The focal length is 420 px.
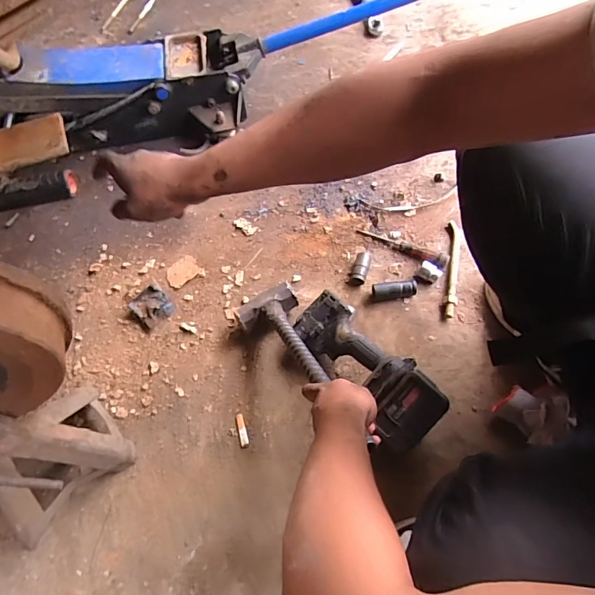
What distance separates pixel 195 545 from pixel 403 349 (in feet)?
1.475

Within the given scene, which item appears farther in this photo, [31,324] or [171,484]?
[171,484]

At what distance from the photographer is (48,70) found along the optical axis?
35.31 inches

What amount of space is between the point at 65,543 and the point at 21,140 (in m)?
0.557

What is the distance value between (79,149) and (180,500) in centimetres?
83.0

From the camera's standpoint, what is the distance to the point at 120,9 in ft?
4.344

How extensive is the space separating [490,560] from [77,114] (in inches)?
42.50

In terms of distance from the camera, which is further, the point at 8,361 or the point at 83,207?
the point at 83,207

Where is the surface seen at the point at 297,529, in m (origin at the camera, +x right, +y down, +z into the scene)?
(0.000, 0.152, 0.275)

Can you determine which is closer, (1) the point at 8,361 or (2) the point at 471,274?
(1) the point at 8,361

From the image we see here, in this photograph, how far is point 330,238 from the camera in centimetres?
86.4

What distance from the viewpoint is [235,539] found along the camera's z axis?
24.18 inches

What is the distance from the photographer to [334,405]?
1.378 feet

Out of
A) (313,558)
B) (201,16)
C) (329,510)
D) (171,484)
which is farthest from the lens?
(201,16)

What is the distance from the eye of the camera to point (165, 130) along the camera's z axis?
0.997m

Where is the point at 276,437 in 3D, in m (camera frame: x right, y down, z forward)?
(-0.035, 0.229, 0.688)

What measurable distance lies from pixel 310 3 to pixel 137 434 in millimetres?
1248

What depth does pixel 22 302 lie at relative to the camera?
426 millimetres

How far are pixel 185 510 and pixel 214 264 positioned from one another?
1.449ft

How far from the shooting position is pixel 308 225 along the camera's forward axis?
885mm

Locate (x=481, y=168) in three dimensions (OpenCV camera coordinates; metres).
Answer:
(0.215, -0.150, 0.493)

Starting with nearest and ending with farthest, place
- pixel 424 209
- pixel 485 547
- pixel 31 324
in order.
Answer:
pixel 485 547 < pixel 31 324 < pixel 424 209

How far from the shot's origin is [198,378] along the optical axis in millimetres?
738
